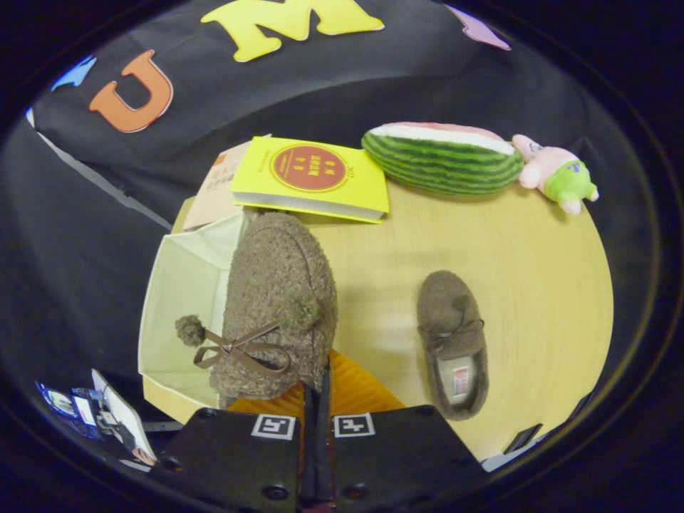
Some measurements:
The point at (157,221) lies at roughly seventy-eight centimetres from the camera.
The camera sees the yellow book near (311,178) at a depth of thirty-six centimetres.
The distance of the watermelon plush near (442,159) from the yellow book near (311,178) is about twenty-two centimetres.
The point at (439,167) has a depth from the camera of thirty-one centimetres.
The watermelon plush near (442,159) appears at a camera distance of thirty centimetres.
